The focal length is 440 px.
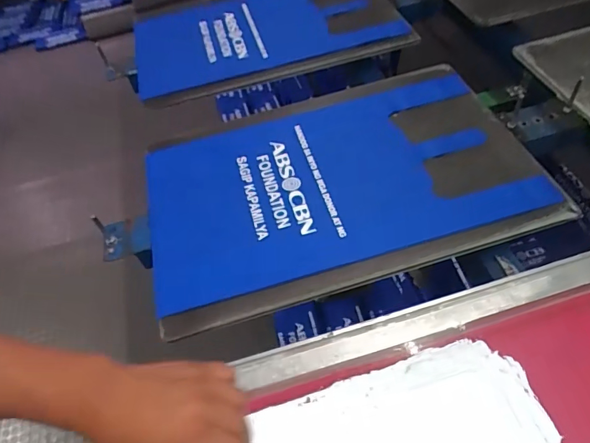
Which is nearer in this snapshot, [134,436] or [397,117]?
[134,436]

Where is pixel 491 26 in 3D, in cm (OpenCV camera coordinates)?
(40.8, -40.5, 91.7)

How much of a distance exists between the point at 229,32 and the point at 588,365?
946 millimetres

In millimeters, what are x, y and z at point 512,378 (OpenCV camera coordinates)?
(241, 174, 488)

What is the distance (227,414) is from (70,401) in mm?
119

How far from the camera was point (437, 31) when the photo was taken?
41.37 inches

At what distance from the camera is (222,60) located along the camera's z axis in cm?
100.0

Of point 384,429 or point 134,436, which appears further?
point 384,429

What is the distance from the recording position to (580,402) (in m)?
0.472

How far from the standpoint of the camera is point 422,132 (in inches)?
29.84

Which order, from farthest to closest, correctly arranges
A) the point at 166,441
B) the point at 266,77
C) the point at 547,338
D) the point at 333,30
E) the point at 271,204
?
the point at 333,30, the point at 266,77, the point at 271,204, the point at 547,338, the point at 166,441

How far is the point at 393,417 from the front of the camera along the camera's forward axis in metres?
0.480

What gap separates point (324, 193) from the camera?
2.288 feet

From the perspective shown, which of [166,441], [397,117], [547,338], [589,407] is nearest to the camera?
[166,441]

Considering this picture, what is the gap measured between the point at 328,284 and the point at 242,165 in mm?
273

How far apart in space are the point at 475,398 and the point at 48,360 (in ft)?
1.376

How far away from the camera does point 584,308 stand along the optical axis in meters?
0.526

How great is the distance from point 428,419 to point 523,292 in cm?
18.8

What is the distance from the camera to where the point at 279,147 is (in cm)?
75.5

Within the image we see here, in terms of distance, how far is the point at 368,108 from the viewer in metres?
0.791

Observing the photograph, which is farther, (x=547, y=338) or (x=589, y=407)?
(x=547, y=338)

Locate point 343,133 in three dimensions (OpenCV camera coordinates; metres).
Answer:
(0.083, -0.150, 0.747)

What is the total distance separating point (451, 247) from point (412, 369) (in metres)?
0.188
